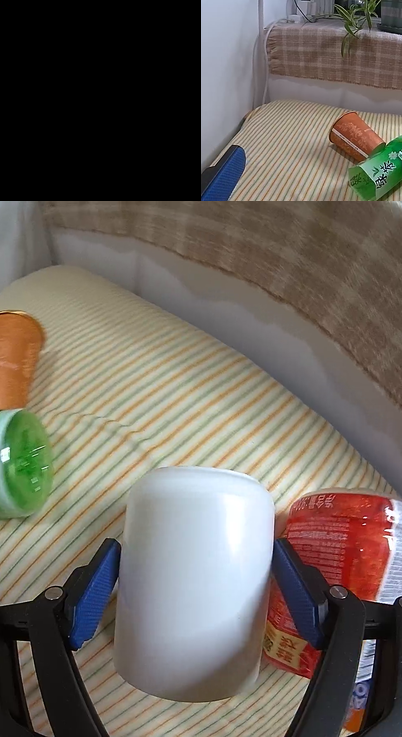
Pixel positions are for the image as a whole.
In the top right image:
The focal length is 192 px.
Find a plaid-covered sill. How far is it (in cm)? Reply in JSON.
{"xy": [384, 59], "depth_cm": 43.6}
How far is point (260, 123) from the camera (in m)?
0.413
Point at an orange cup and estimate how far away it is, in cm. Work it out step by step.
Location: (354, 135)
Opposite edges: (341, 150), (367, 125)
Apparent size = √((367 - 341)² + (150 - 125)²) = 36 px
True size ≈ 6.2 cm
Depth = focal length × true size / apparent size = 192 × 6.2 / 36 = 33.1 cm
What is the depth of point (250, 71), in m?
0.476
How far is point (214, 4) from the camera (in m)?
0.298
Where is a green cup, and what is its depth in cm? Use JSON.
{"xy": [379, 172], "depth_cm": 22.4}
